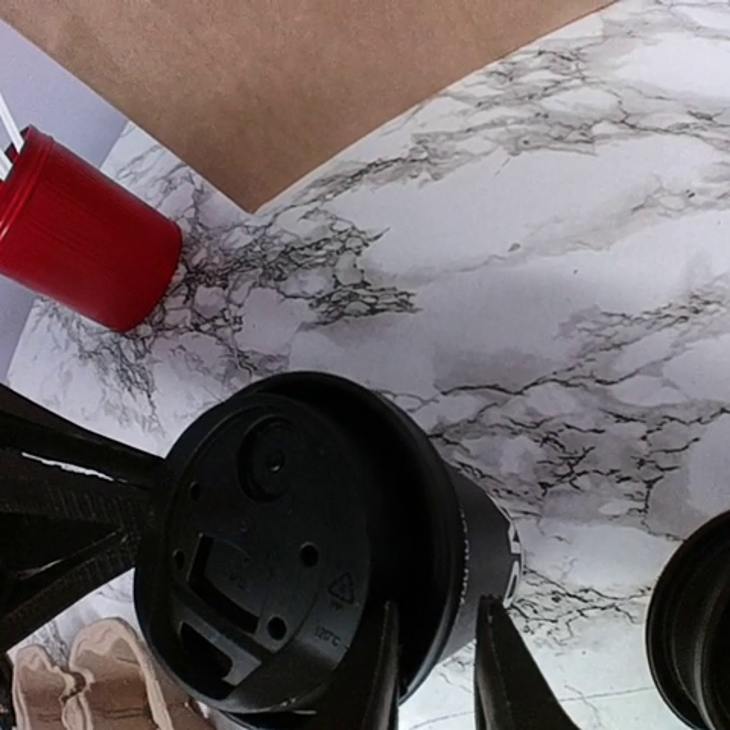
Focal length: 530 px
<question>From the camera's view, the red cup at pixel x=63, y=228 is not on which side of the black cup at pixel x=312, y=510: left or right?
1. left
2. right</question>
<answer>2.</answer>
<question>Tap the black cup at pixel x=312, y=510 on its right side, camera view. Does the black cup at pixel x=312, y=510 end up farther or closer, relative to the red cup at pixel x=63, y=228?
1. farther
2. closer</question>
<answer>2.</answer>
